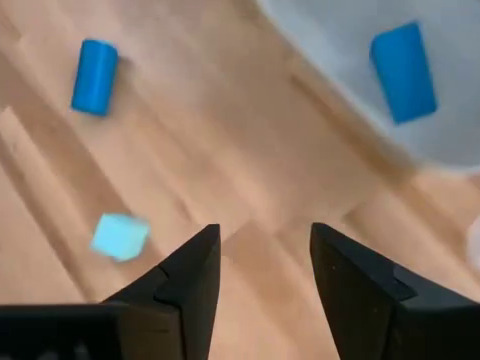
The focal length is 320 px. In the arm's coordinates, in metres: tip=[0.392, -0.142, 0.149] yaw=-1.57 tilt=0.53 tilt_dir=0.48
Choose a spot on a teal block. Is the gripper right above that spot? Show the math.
Teal block: pixel (123, 231)
Going straight down, the gripper lands at: (303, 224)
Error right in the image ≈ -0.141 m
Error up in the image ≈ -0.006 m
Image right, in the arm's axes = (cos(yaw), sin(yaw)) = (cos(-1.57), sin(-1.57)) = (0.001, -1.000)
Image up, in the arm's axes = (-sin(yaw), cos(yaw)) = (1.000, 0.001)
Move = error right · image right + error up · image up = -0.141 · (0.001, -1.000) + (-0.006) · (1.000, 0.001) = (-0.006, 0.141) m
Target = tip + move = (0.392, -0.142) + (-0.006, 0.141) = (0.386, -0.001) m
Distance to move = √((-0.006)² + 0.141²) = 0.141 m
Lined up (within 0.02 m)? 0.141 ≥ 0.02, so no
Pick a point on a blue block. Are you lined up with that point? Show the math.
Blue block: pixel (398, 54)
Going straight down, the gripper lands at: (303, 224)
Error right in the image ≈ 0.072 m
Error up in the image ≈ 0.123 m
Image right, in the arm's axes = (cos(yaw), sin(yaw)) = (cos(-1.57), sin(-1.57)) = (0.001, -1.000)
Image up, in the arm's axes = (-sin(yaw), cos(yaw)) = (1.000, 0.001)
Move = error right · image right + error up · image up = 0.072 · (0.001, -1.000) + 0.123 · (1.000, 0.001) = (0.123, -0.072) m
Target = tip + move = (0.392, -0.142) + (0.123, -0.072) = (0.515, -0.214) m
Distance to move = √(0.123² + (-0.072)²) = 0.143 m
Lined up (within 0.02 m)? 0.143 ≥ 0.02, so no
